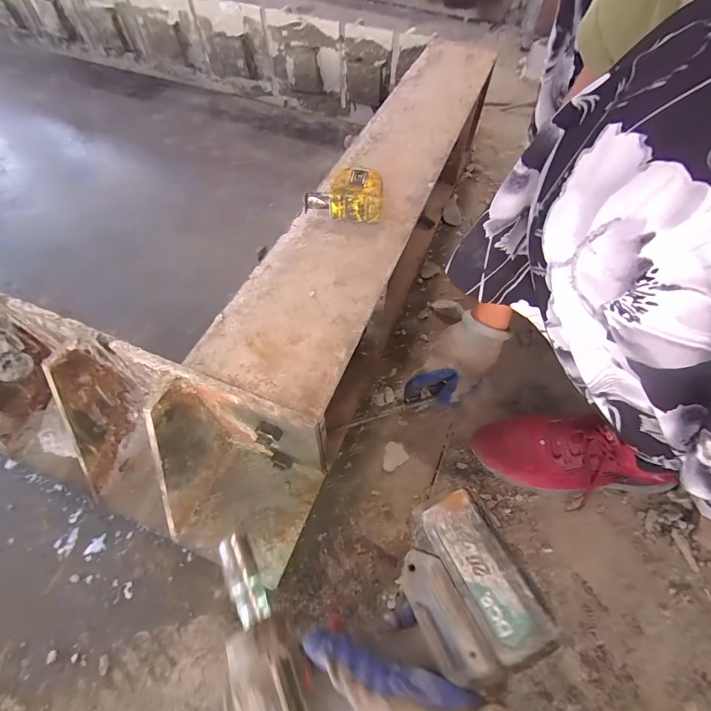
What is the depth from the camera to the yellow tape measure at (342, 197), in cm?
43.8
